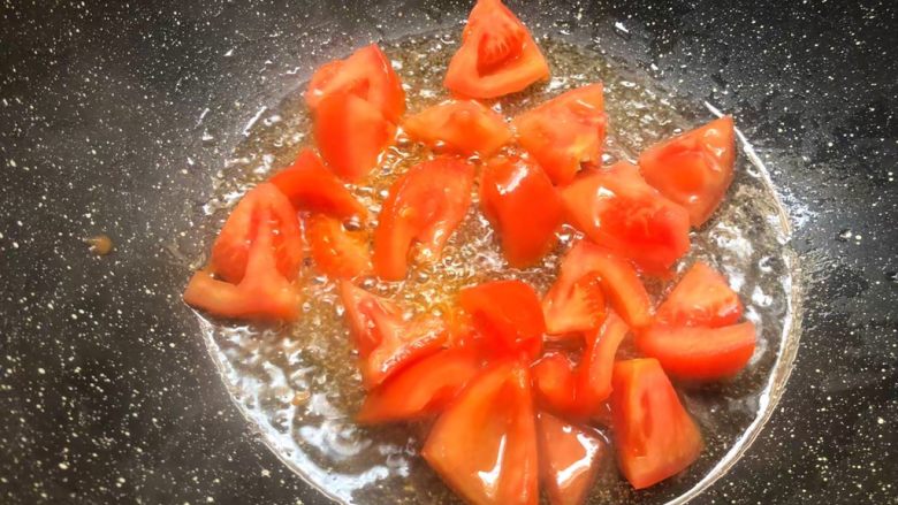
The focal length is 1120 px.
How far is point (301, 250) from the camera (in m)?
0.347
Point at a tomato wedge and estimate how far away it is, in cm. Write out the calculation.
Location: (651, 425)
Edges: (634, 359), (663, 479)
Span in pixels = √((663 − 634)² + (479 − 359)²) = 123 px
Actual span ≈ 3.4 cm
Depth = focal length × actual span ÷ span in pixels = 1120 × 3.4 ÷ 123 = 31.0 cm
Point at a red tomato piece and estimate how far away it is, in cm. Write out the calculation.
Location: (628, 216)
Edges: (572, 182), (685, 252)
Span in pixels = √((685 − 572)² + (252 − 182)²) = 133 px
Actual span ≈ 4.1 cm
Depth = focal length × actual span ÷ span in pixels = 1120 × 4.1 ÷ 133 = 34.5 cm
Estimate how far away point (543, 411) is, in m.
0.323
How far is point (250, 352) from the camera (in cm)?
34.1
